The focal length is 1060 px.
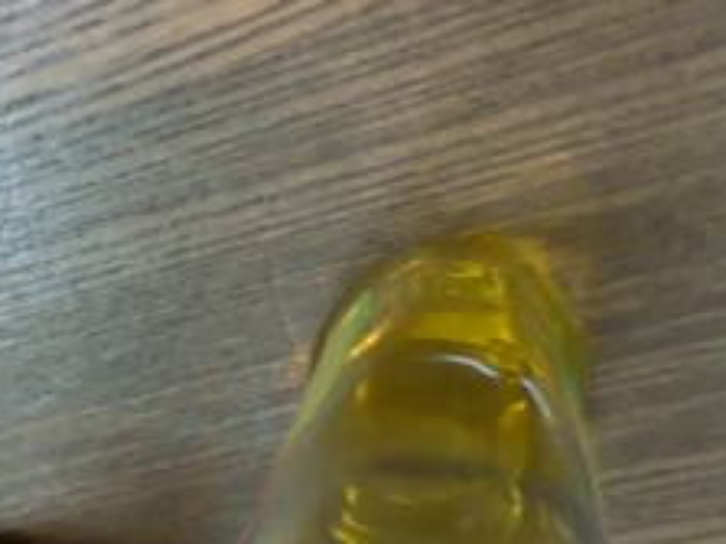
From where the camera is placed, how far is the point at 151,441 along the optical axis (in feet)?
0.64

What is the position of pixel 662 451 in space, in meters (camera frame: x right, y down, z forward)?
(0.052, 0.031, 0.182)

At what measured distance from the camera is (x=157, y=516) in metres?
0.20

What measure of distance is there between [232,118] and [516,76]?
48mm

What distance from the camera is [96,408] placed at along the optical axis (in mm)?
196

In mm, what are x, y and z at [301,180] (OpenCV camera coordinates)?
(-10, -15, 180)

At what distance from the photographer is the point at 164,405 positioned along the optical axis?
0.19 metres

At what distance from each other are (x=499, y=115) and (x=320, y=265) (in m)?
0.04

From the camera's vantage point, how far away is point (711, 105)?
167 millimetres

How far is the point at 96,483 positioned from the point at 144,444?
0.01 meters

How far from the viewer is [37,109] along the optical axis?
184 millimetres

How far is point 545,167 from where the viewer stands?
0.17 m

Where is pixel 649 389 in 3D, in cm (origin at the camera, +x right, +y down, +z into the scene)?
(4.9, 2.0, 18.0)

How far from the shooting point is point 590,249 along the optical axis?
0.18 m

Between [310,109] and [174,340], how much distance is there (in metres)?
0.05

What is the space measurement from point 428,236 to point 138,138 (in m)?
0.05

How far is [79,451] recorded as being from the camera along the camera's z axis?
0.20m
